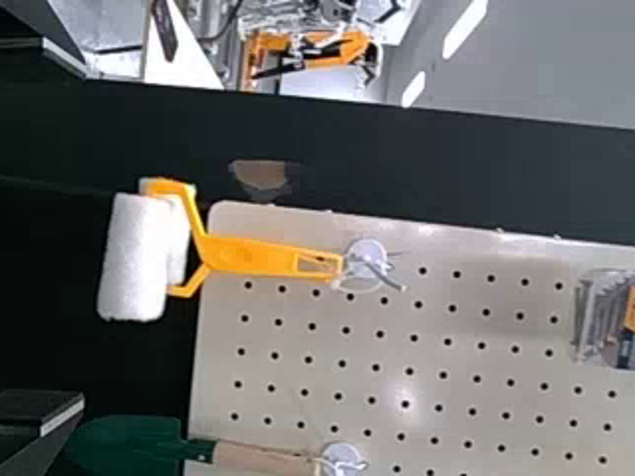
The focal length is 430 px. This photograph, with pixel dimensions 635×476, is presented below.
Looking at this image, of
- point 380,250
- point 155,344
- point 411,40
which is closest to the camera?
point 380,250

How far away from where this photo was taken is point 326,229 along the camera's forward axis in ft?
1.19

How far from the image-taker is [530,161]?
417mm

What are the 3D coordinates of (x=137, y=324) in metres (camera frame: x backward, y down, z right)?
(-0.394, 0.082, -0.169)

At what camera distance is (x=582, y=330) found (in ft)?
0.92

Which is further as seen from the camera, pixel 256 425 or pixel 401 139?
pixel 401 139

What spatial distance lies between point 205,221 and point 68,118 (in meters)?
0.17

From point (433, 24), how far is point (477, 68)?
2.010ft

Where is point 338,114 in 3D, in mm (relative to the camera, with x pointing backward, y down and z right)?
(-409, -118, 19)

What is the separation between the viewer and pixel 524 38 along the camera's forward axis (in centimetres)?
249.3

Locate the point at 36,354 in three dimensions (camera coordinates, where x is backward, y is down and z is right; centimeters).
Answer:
(-39.2, 11.1, -26.8)

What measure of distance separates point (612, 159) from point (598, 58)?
214.2 centimetres

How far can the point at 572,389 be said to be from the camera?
37.6 cm

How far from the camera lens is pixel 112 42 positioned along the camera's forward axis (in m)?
1.84

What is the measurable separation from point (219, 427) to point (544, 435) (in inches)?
10.98

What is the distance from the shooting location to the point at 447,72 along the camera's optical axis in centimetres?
315.8

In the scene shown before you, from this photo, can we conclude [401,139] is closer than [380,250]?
No

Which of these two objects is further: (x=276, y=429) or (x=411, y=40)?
(x=411, y=40)

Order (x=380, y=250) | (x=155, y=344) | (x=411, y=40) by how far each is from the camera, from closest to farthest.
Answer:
1. (x=380, y=250)
2. (x=155, y=344)
3. (x=411, y=40)

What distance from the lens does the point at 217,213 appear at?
35.6cm

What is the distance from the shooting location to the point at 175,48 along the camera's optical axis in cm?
104.1

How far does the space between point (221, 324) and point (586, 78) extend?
243.9 cm

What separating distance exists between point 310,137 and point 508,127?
0.19 metres
